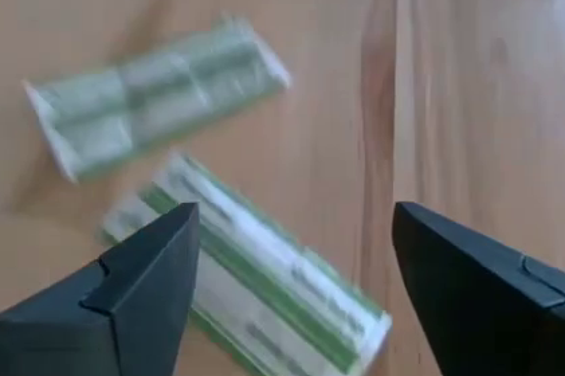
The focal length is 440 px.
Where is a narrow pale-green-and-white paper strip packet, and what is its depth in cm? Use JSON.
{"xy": [282, 312], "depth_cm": 13.0}
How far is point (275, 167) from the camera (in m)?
0.155
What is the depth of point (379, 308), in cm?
13.5
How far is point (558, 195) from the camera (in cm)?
16.5
